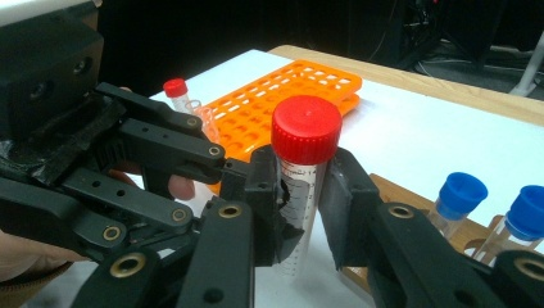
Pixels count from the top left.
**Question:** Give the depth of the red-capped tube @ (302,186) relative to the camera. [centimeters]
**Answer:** 8.5 centimeters

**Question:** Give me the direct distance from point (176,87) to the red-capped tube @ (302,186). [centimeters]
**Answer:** 21.2 centimeters

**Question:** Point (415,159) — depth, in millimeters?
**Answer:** 305 millimeters

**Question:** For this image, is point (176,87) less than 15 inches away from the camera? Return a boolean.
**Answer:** True

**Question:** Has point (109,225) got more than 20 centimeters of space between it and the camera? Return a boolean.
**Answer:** False

